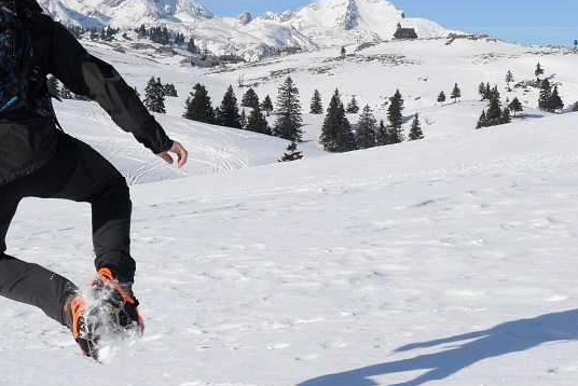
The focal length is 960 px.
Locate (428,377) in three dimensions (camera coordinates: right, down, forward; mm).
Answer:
(855, 1127, 5835)

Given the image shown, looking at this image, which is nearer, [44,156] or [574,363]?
[44,156]

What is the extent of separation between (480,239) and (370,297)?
2.82m

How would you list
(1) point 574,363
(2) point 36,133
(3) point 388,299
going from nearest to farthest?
(2) point 36,133, (1) point 574,363, (3) point 388,299

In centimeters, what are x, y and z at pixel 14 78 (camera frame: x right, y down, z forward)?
(-133, -56, 478)

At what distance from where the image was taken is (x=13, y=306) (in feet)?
28.5

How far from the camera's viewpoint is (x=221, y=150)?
191 ft

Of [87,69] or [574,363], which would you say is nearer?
[87,69]

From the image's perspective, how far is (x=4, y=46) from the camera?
15.5 ft

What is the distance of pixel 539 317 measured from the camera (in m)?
7.43

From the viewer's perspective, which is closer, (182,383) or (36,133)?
(36,133)

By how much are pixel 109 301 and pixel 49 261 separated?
22.7ft

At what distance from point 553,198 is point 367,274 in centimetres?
505

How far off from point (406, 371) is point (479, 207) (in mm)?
7416

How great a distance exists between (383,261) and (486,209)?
3.39m

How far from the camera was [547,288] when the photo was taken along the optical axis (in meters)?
8.46

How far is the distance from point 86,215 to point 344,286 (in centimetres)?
839

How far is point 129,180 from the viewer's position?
42.4 m

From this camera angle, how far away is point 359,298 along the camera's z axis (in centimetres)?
848

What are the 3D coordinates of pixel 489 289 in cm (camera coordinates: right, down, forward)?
(181, 87, 856)

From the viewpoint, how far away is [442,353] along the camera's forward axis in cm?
650

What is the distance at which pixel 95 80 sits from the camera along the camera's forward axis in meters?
4.90

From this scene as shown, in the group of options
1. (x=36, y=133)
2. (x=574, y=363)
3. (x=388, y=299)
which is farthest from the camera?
(x=388, y=299)
